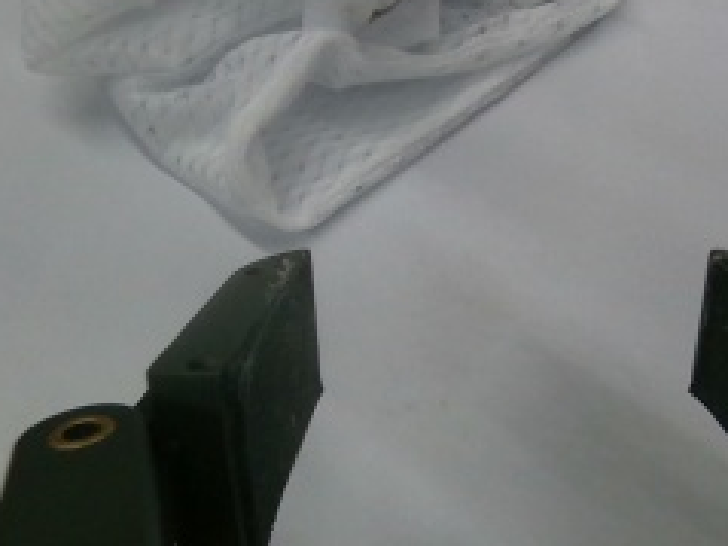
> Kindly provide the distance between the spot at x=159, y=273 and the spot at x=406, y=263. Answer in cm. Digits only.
6.5
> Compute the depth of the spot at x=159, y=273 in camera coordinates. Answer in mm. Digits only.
181
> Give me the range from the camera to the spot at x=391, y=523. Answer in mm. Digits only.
133
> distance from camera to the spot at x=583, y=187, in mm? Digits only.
160
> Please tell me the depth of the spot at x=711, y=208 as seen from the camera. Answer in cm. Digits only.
14.8
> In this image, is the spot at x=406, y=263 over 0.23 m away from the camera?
No.
